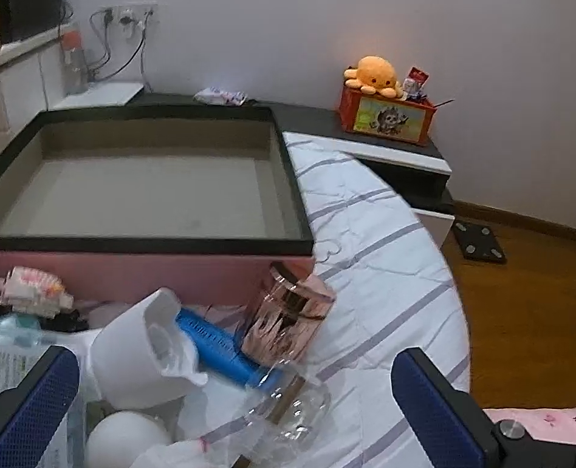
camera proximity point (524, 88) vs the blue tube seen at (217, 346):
the blue tube seen at (217, 346)
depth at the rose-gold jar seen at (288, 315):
209 millimetres
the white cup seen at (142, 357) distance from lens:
157 millimetres
